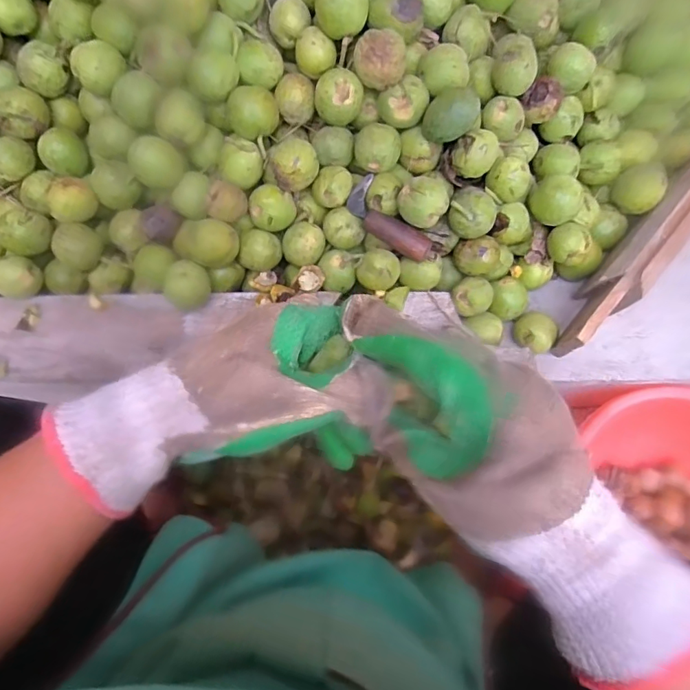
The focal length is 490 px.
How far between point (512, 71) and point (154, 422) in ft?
1.490

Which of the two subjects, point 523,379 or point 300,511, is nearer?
point 523,379

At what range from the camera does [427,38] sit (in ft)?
1.576

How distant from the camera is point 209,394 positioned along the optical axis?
22.9cm

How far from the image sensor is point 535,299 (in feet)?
1.842

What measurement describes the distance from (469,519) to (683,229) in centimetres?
43.7

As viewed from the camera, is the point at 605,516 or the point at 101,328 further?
the point at 101,328

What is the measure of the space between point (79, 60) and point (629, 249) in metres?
0.551

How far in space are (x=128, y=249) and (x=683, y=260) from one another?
624 millimetres

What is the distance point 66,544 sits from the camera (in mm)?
230

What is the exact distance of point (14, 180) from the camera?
46.8cm

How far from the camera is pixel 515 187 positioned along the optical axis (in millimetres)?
471

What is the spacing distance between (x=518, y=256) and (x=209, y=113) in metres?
0.352

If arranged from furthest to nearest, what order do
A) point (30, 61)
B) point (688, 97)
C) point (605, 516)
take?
1. point (688, 97)
2. point (30, 61)
3. point (605, 516)

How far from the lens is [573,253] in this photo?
0.489 m

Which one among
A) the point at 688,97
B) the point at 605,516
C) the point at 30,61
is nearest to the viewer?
the point at 605,516

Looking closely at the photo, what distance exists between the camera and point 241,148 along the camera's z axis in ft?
1.509

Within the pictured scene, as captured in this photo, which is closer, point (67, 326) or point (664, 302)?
point (67, 326)

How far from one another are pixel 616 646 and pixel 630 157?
513 millimetres

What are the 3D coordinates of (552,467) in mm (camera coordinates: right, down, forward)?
(88, 52, 208)

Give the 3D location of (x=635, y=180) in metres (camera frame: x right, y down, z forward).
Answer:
(0.307, -0.174, 0.517)

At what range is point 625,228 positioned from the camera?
53.5 cm

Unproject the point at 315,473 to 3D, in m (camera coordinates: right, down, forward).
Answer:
(-0.039, 0.169, 0.646)
